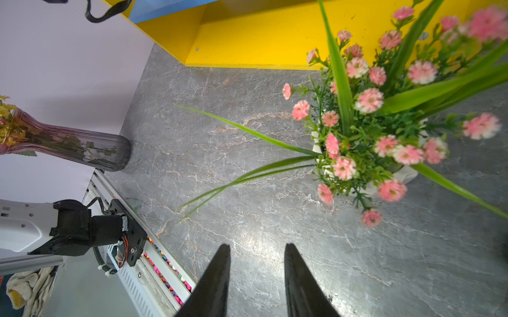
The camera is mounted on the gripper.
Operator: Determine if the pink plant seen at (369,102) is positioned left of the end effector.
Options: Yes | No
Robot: No
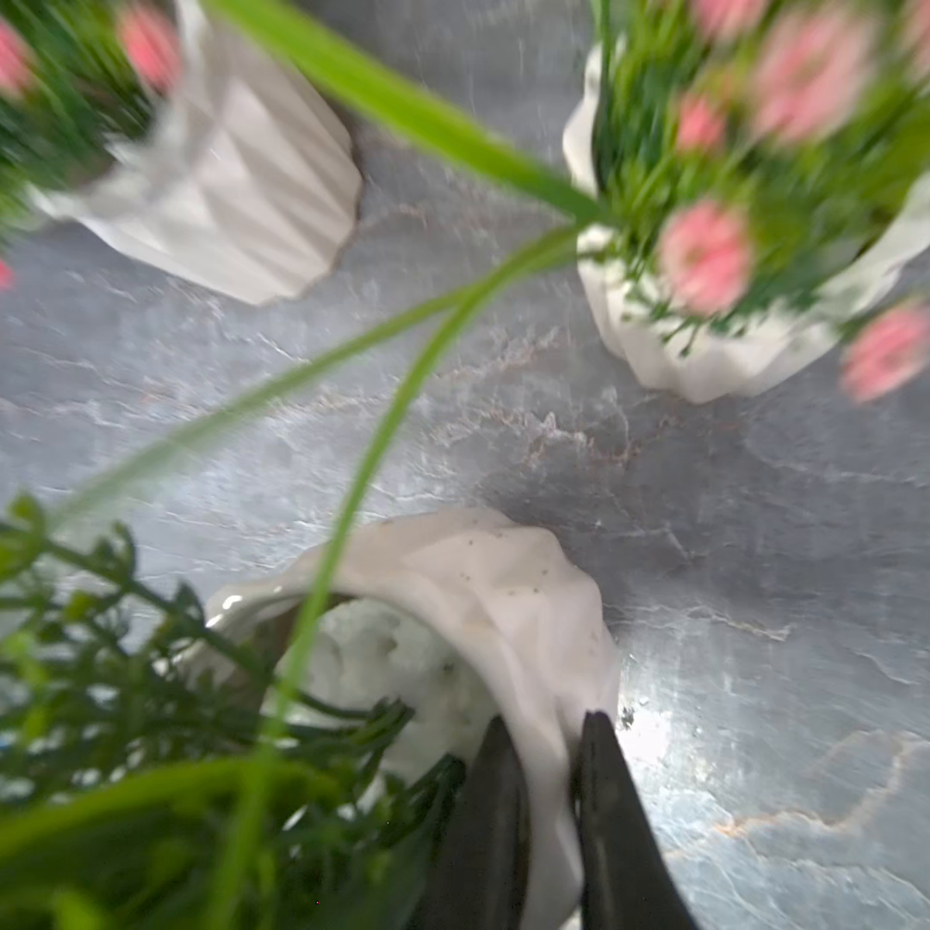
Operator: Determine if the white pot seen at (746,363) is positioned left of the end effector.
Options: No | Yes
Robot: No
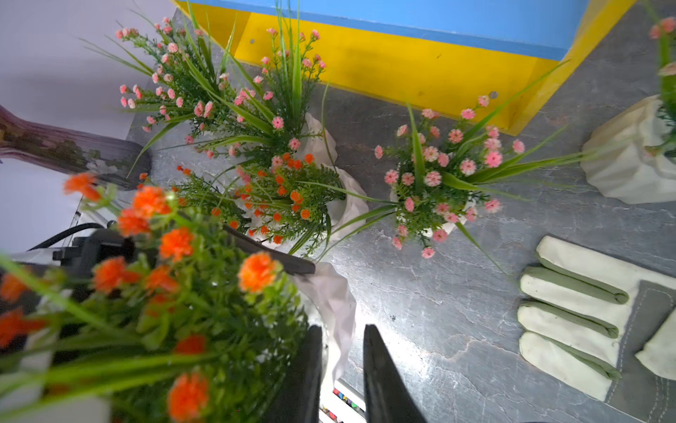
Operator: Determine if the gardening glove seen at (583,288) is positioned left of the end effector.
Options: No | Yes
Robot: No
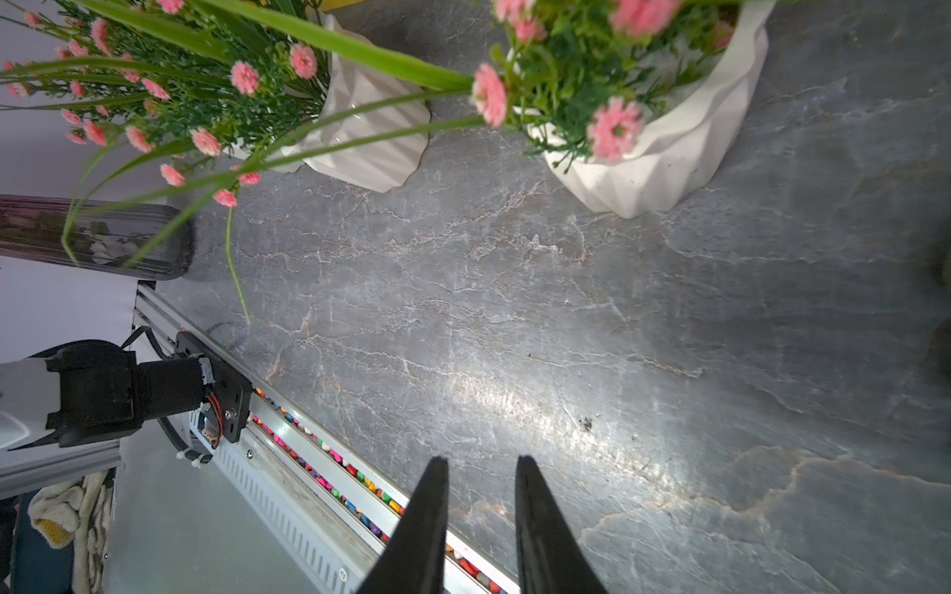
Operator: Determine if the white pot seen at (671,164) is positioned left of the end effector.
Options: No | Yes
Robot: No
